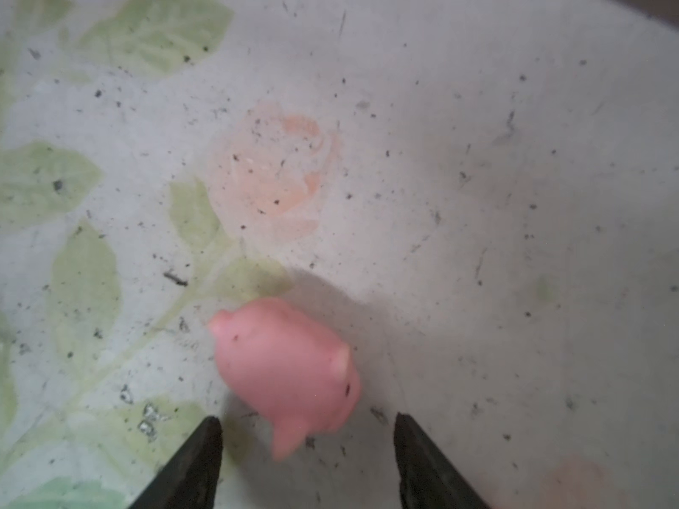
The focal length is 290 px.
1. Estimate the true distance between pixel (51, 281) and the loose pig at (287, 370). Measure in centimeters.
9.0 cm
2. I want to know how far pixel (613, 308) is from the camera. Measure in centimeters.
11.5 cm
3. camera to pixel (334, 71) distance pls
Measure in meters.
0.106 m
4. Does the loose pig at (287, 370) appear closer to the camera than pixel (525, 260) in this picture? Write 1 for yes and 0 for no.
1
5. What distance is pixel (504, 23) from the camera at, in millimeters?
115 mm
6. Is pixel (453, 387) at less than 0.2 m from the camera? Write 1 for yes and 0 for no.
1
